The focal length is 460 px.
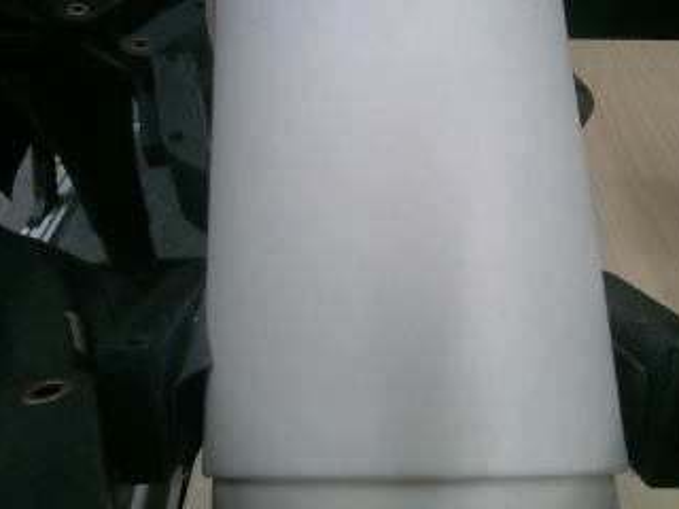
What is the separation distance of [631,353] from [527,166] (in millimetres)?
35

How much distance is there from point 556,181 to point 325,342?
45 mm

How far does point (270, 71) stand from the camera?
77 mm

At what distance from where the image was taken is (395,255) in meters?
0.067

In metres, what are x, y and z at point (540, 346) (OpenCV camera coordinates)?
(0.029, 0.013, 0.065)

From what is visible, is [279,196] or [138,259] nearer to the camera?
[279,196]

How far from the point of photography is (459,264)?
0.067 metres

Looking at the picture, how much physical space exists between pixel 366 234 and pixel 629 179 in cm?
30.8

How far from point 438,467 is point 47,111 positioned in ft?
1.327

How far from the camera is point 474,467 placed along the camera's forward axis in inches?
2.38

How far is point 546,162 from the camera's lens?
73 millimetres

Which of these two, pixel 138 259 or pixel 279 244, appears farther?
pixel 138 259

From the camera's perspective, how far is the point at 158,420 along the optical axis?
6.6 cm

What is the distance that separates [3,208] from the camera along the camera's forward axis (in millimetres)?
1119

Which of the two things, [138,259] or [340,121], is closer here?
[340,121]

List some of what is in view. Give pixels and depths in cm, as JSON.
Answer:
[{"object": "cup wall", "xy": [404, 244], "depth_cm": 6.7}]

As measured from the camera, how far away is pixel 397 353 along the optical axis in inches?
2.53

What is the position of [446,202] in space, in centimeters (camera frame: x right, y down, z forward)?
(1.6, -0.8, 6.9)
